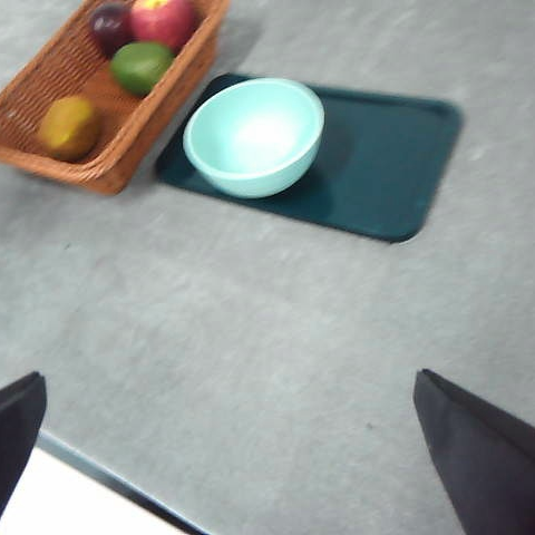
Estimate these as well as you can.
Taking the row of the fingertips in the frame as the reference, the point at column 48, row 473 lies below it.
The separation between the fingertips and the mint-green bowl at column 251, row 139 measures 39.4 centimetres.
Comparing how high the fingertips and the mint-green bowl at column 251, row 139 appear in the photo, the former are lower.
